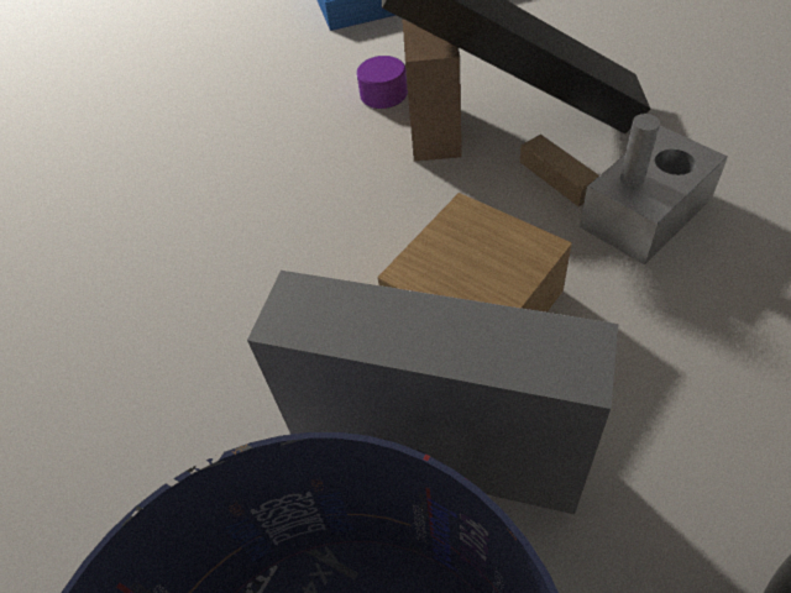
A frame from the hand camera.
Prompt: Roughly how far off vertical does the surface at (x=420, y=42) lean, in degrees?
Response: 90

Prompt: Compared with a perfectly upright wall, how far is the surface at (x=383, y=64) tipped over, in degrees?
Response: 90

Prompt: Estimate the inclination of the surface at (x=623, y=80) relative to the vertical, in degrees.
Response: 56

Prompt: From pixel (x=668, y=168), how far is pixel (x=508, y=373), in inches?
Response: 9

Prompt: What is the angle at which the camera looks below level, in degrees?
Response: 52

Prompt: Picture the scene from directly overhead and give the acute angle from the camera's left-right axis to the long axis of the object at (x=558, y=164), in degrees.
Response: 55

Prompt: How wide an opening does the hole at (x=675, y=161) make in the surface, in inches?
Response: 1

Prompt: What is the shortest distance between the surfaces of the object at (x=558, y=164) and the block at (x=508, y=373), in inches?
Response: 6

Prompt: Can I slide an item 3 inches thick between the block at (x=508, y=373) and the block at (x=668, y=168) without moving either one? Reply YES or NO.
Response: YES.

